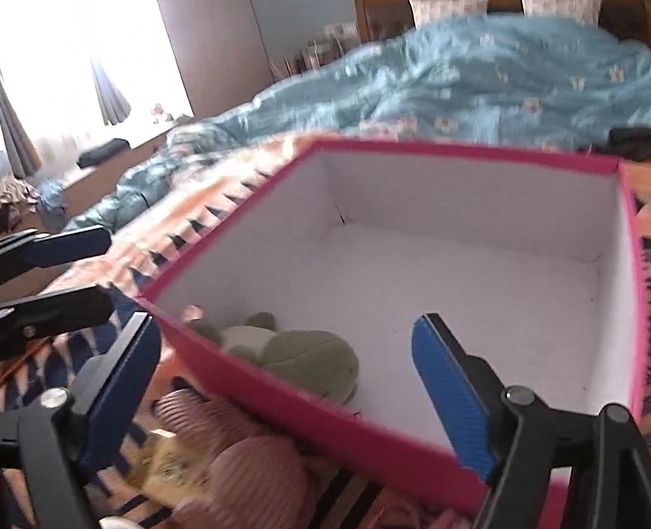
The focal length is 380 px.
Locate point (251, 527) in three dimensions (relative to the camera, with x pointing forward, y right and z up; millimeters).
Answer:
(156, -32, -133)

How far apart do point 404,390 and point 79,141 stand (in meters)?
2.551

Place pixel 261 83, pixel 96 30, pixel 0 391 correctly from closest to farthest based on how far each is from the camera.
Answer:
pixel 0 391, pixel 96 30, pixel 261 83

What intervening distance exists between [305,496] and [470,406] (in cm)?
15.8

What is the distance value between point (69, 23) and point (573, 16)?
277.9 cm

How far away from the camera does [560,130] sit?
2.232 ft

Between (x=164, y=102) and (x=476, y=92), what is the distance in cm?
214.7

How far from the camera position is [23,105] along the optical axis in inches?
63.47

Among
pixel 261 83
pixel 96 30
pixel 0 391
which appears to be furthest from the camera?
pixel 261 83

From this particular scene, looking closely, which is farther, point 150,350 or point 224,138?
point 224,138

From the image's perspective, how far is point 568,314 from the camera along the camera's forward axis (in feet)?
0.852

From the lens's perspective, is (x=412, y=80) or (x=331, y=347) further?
(x=412, y=80)

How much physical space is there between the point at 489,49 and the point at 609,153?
85.4 centimetres

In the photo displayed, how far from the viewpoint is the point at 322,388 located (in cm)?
22.6

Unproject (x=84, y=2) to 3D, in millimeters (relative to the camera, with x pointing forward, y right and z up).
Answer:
(1594, -1476, 1598)

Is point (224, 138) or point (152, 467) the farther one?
point (224, 138)

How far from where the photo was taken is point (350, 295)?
341 mm

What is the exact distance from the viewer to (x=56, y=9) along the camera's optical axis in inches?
59.55

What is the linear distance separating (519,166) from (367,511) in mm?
271

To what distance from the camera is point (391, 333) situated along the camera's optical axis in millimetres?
299

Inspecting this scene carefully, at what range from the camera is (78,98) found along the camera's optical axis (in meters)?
1.886

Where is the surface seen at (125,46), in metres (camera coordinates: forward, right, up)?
(1.927, -1.282, 1.391)

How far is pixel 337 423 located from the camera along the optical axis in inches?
6.32
